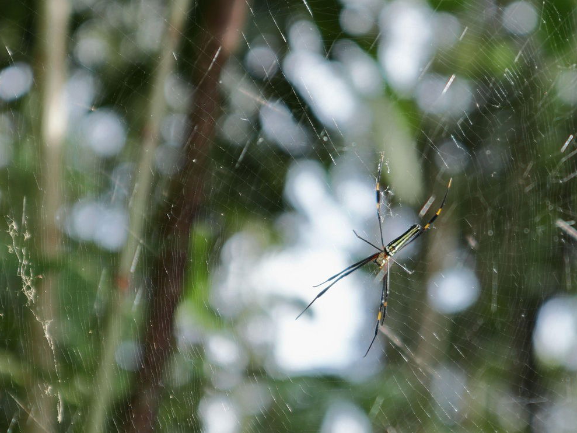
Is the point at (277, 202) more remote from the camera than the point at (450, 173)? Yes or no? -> no
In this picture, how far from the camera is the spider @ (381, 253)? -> 439 millimeters
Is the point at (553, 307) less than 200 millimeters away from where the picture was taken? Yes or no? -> no
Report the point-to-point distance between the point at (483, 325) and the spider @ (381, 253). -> 76 millimeters
